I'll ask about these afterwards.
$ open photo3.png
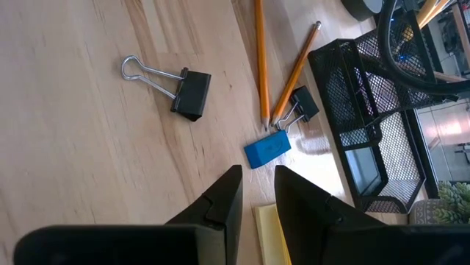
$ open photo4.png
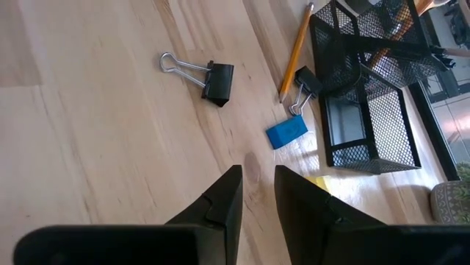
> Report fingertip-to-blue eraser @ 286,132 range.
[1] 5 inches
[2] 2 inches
1
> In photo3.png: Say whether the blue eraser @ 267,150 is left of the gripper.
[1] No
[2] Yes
1
